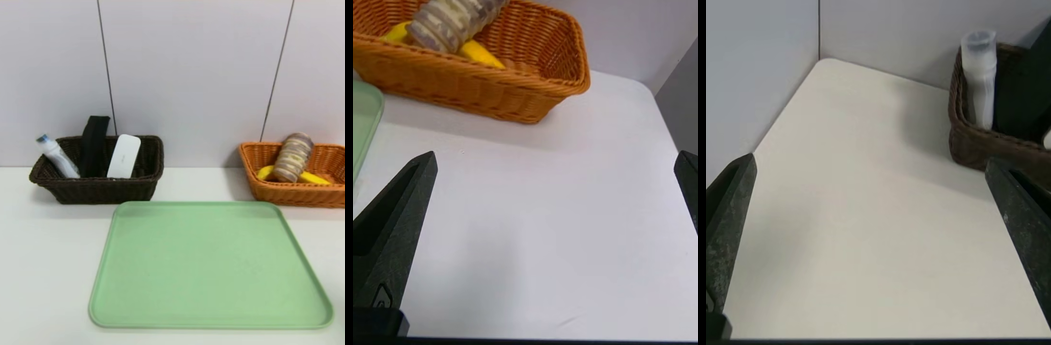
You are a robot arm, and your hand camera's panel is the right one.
Distance of the tabletop located at (875, 239) from the lens?
[A] 217 mm
[B] 379 mm
[C] 663 mm
B
Point (768, 221) or point (830, 319), farther from camera?
[A] point (768, 221)
[B] point (830, 319)
A
Check the photo: how much farther is point (894, 67) than point (974, 304)?
[A] 209 mm
[B] 458 mm
A
With point (713, 109) as zero, what's the depth of point (784, 139)?
[A] 138 mm
[B] 55 mm
[C] 87 mm
[D] 34 mm
A
depth of point (824, 305)
[A] 165 mm
[B] 84 mm
[C] 325 mm
[D] 43 mm
C
So how far is point (824, 305) from the tabletop located at (875, 239)?
[A] 97 mm
[B] 51 mm
[C] 186 mm
A
